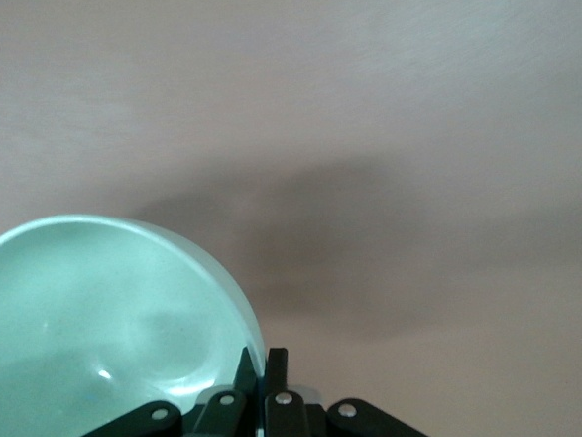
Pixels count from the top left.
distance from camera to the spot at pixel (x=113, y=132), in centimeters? About 27.2 centimetres.
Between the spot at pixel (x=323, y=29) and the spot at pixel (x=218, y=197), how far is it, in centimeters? About 13.1 centimetres.
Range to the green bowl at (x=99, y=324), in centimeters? About 18.3 centimetres.
